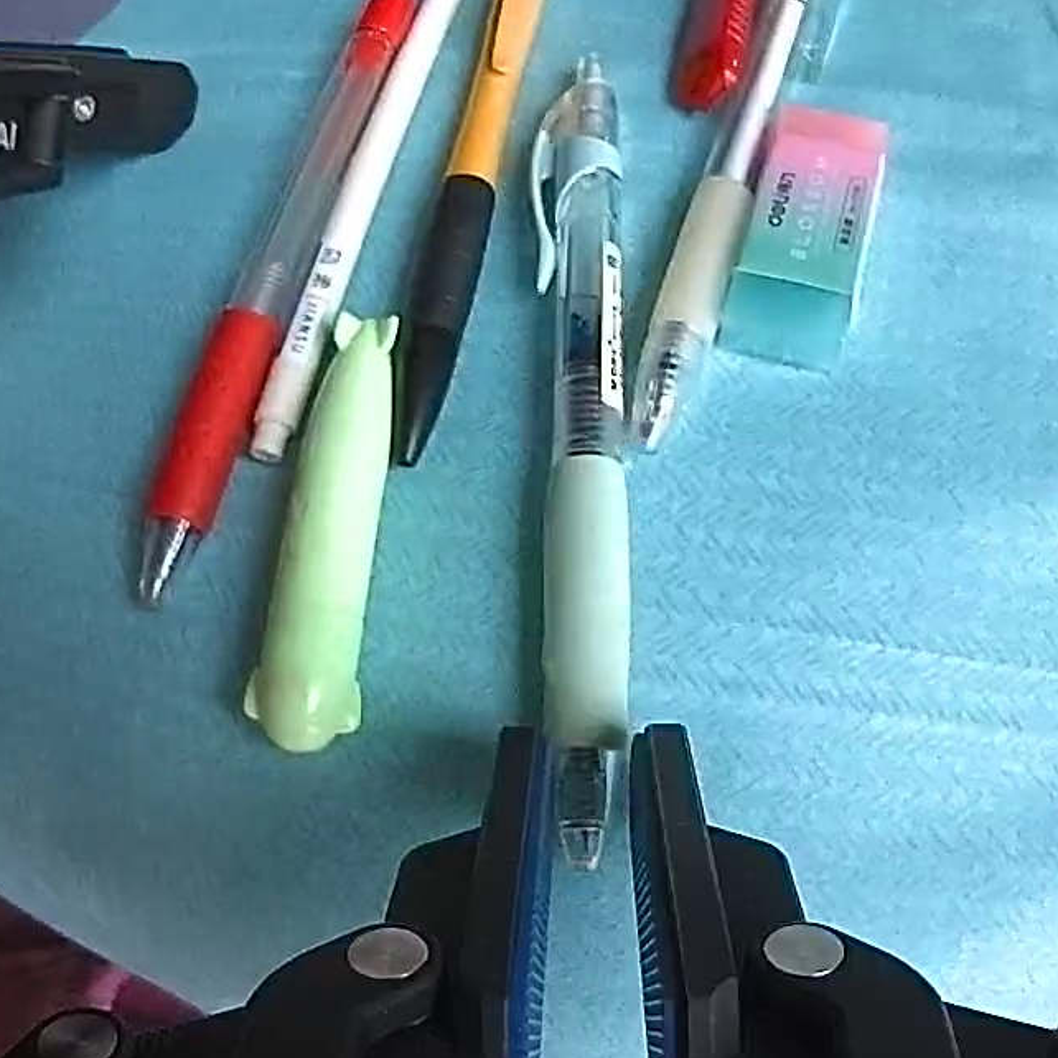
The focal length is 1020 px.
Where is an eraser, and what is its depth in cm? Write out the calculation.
Location: (795, 290)
Edge pixels: (751, 223), (866, 250)
Size in pixels = sqrt((866 - 751)^2 + (250 - 223)^2) = 118 px
True size: about 1.9 cm
Depth = focal length * true size / size in pixels = 1020 * 1.9 / 118 = 16.4 cm
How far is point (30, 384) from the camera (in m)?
0.168
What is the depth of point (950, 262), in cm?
16.3
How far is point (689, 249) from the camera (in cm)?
15.9
